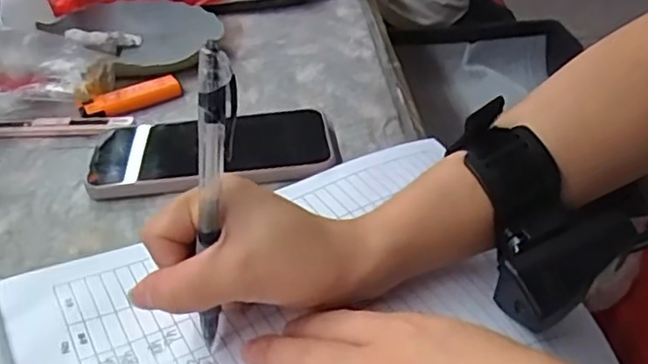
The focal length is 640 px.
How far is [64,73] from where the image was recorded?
0.495 meters

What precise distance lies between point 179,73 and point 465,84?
73.1 centimetres

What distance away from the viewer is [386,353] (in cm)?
23.7

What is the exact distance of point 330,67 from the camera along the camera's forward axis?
1.778ft

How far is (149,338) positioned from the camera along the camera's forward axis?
12.07 inches

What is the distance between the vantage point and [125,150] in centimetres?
43.4

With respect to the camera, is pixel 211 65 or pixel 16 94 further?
pixel 16 94

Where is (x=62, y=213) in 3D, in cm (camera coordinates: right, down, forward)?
(-16.7, 2.0, 40.1)

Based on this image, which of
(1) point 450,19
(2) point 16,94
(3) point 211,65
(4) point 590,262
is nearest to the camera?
(3) point 211,65

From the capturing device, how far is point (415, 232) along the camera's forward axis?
29.3cm

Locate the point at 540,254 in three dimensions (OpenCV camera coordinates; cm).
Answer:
(10.1, 3.4, 30.2)

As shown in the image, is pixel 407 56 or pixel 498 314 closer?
pixel 498 314

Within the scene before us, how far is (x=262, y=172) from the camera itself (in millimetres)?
409

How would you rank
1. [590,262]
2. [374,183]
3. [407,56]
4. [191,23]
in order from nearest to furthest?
[590,262] < [374,183] < [191,23] < [407,56]

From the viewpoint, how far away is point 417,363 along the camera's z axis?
0.742ft

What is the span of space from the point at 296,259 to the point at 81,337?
0.383ft

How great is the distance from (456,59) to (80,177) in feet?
2.807

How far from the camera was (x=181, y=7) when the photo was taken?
1.985 feet

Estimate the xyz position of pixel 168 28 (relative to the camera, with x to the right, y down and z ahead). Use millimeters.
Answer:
(-148, -145, 600)

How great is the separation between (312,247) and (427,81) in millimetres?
922

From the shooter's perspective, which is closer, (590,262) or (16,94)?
(590,262)

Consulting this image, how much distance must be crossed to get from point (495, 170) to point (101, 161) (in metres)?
0.260

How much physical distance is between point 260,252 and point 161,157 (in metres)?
0.185
